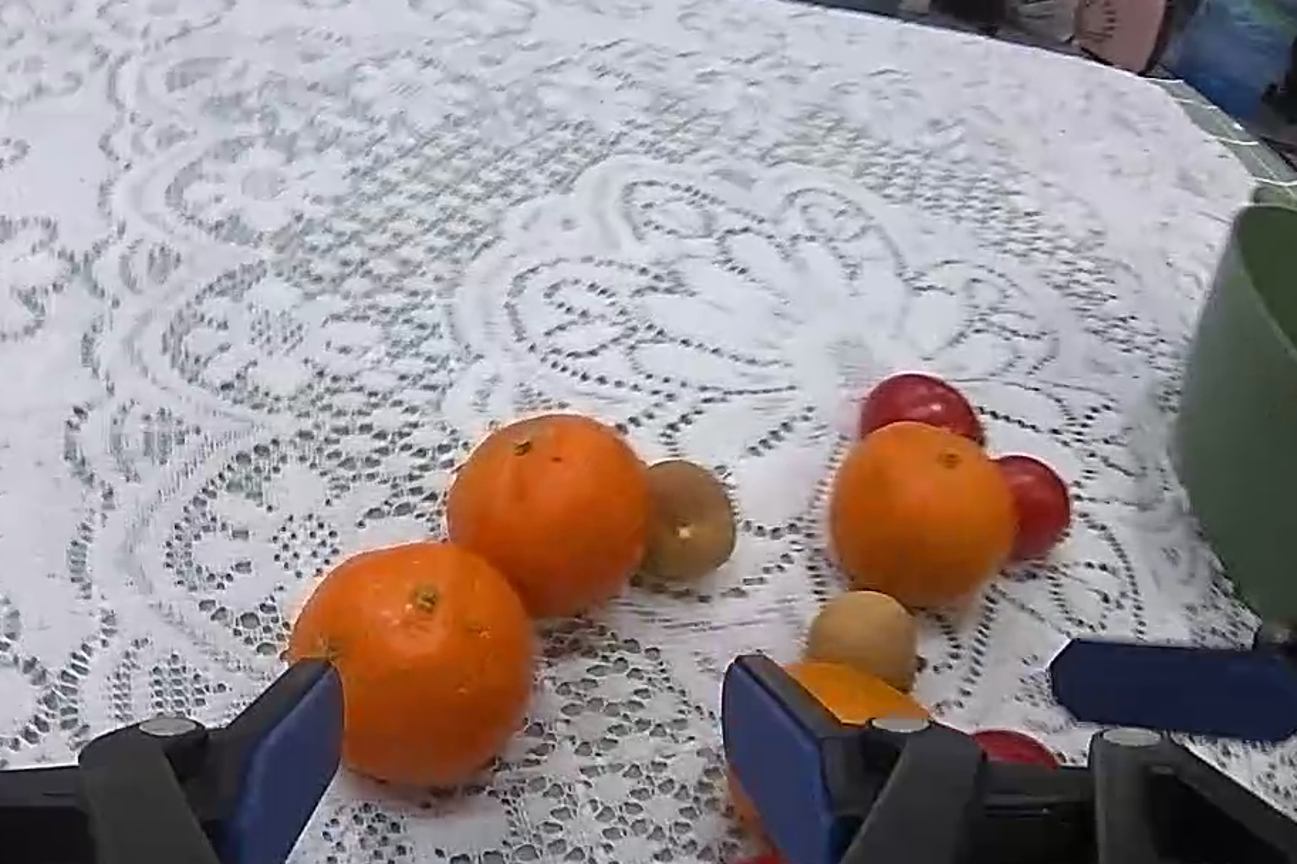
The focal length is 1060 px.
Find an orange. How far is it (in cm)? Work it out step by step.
Pixel: (425, 635)
Edges: (363, 554), (480, 768)
Size in the image = sqrt((480 - 363)^2 + (768 - 554)^2) = 244 px
Actual size ≈ 4.6 cm
Distance = focal length * actual size / size in the image = 1060 * 4.6 / 244 = 20.0 cm
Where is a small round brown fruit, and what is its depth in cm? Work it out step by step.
Pixel: (693, 527)
Edges: (686, 581), (695, 464)
Size in the image = sqrt((695 - 686)^2 + (581 - 464)^2) = 117 px
Actual size ≈ 2.7 cm
Distance = focal length * actual size / size in the image = 1060 * 2.7 / 117 = 24.5 cm
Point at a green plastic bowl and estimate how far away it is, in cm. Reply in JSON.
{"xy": [1293, 500], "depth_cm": 23.9}
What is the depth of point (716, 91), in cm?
45.1
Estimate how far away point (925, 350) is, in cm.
34.0
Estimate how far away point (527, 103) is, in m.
0.410
